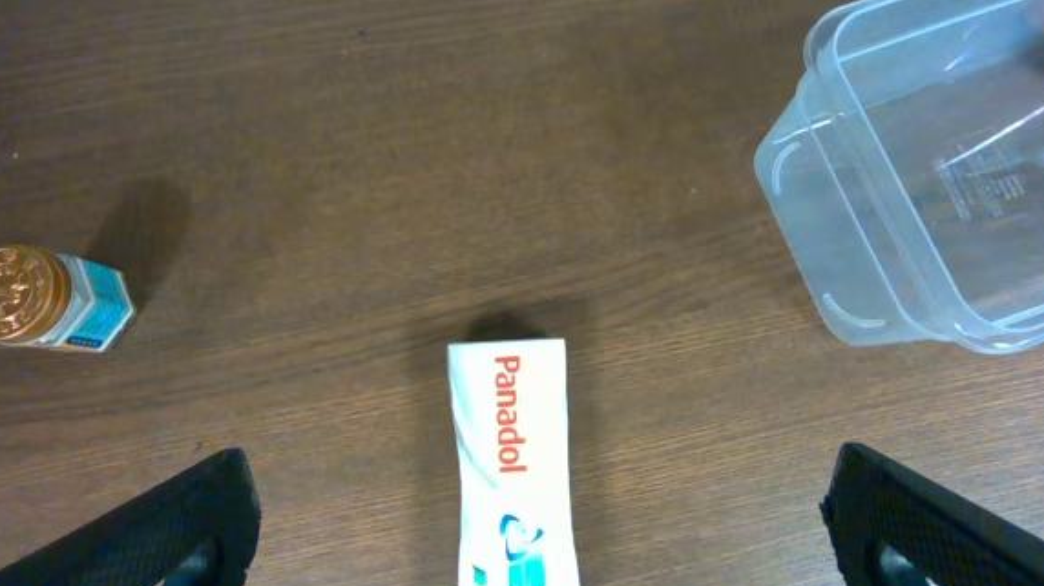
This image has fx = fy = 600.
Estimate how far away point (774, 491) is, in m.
0.267
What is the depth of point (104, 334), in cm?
26.4
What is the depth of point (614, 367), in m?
0.279
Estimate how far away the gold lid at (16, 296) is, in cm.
24.1
